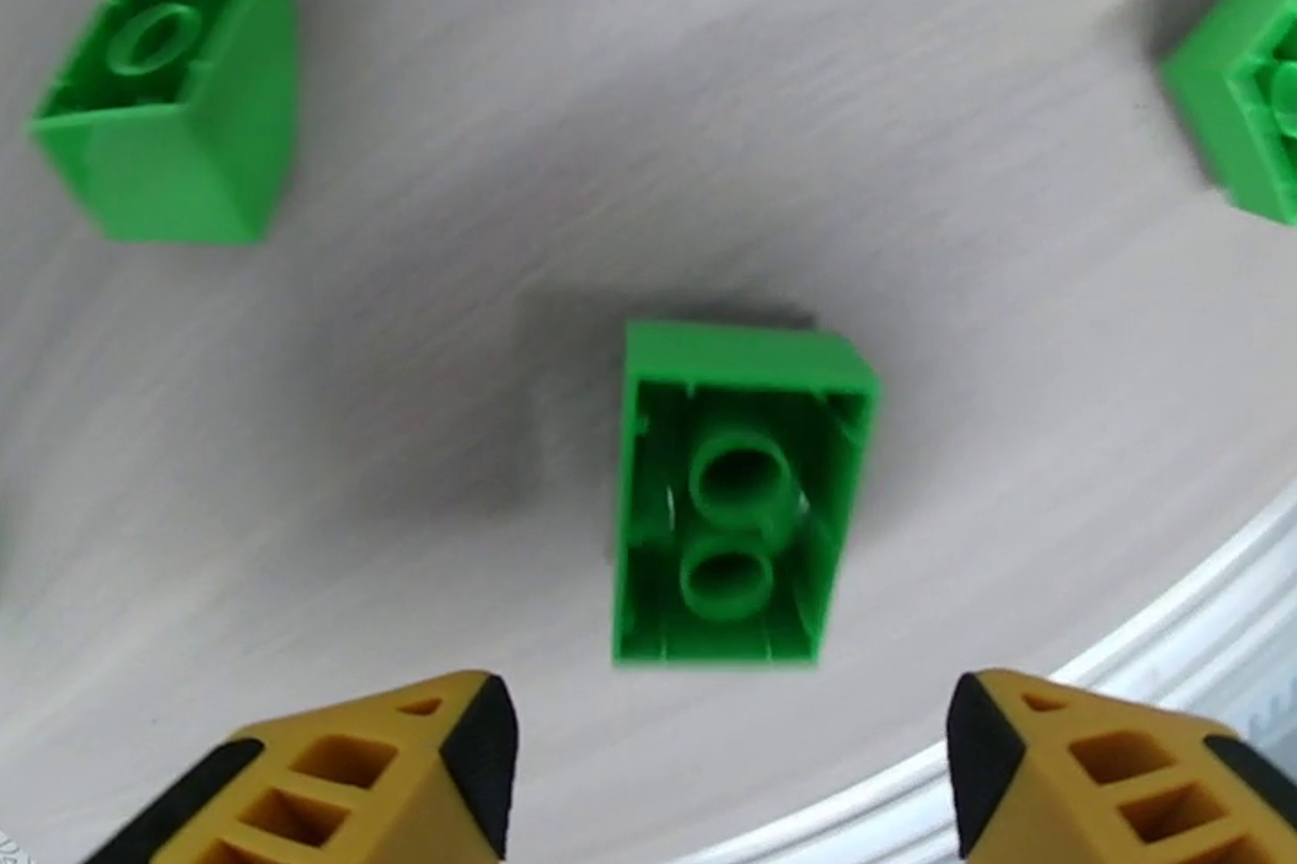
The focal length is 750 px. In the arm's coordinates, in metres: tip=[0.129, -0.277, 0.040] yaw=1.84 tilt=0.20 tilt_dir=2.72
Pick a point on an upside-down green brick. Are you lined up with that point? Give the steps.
Upside-down green brick: at (738, 494)
Spot straight below the gripper: (713, 687)
Gap right in the picture ≈ 0.003 m
Gap up in the picture ≈ 0.029 m
Picture right, in the arm's axes = (cos(yaw), sin(yaw)) = (cos(1.84), sin(1.84)) = (-0.266, 0.964)
Picture up, in the arm's axes = (-sin(yaw), cos(yaw)) = (-0.964, -0.266)
Move = gap right × picture right + gap up × picture up = 0.003 × (-0.266, 0.964) + 0.029 × (-0.964, -0.266) = (-0.029, -0.005) m
Goal = tip + move = (0.129, -0.277) + (-0.029, -0.005) = (0.100, -0.282) m
Distance to move = √((-0.029)² + (-0.005)²) = 0.029 m
Lined up (within 0.02 m)? 0.029 ≥ 0.02, so no
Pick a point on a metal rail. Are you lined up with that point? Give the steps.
Metal rail: at (1218, 602)
Spot straight below the gripper: (713, 687)
Gap right in the picture ≈ 0.137 m
Gap up in the picture ≈ -0.031 m (measured parallel to the ground, though from here the point appears above the landing spot)
Picture right, in the arm's axes = (cos(yaw), sin(yaw)) = (cos(1.84), sin(1.84)) = (-0.266, 0.964)
Picture up, in the arm's axes = (-sin(yaw), cos(yaw)) = (-0.964, -0.266)
Move = gap right × picture right + gap up × picture up = 0.137 × (-0.266, 0.964) + (-0.031) × (-0.964, -0.266) = (-0.007, 0.140) m
Goal = tip + move = (0.129, -0.277) + (-0.007, 0.140) = (0.122, -0.137) m
Distance to move = √((-0.007)² + 0.140²) = 0.140 m
Lined up (within 0.02 m)? 0.140 ≥ 0.02, so no
